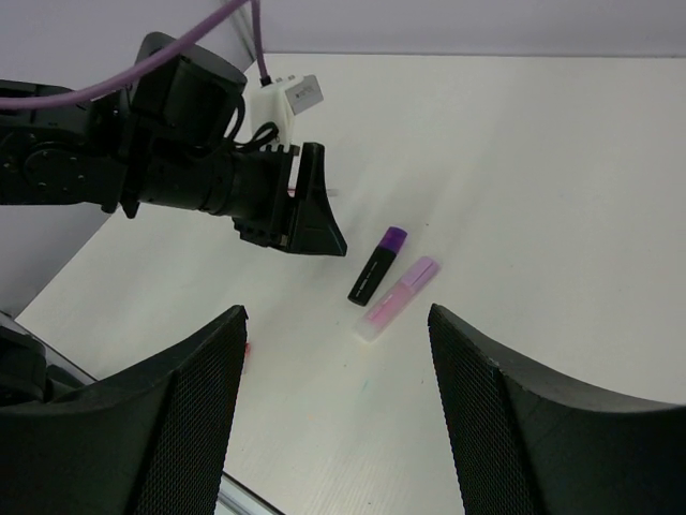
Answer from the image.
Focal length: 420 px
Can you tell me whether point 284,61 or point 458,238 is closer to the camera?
point 458,238
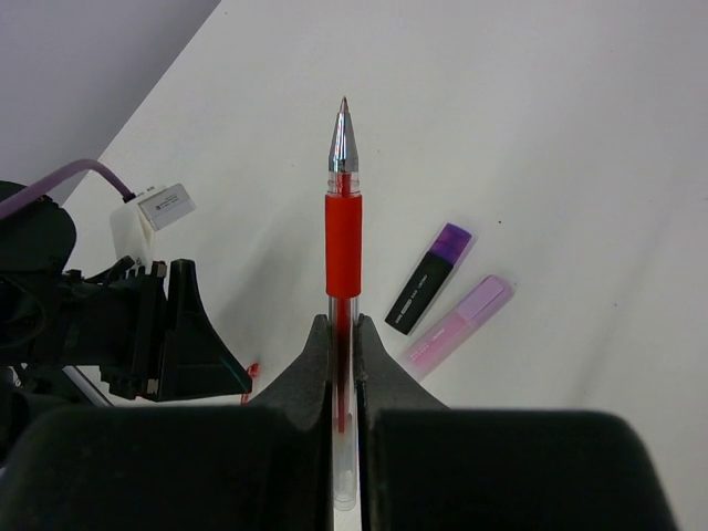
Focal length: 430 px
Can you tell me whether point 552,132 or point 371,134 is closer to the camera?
point 552,132
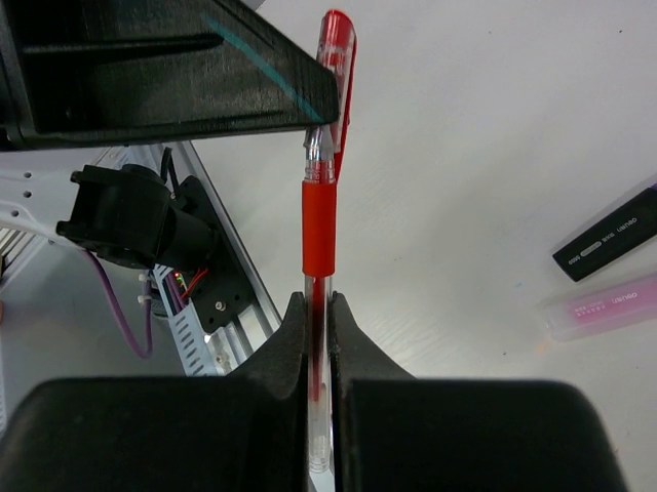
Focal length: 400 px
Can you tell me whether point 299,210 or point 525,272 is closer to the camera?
point 525,272
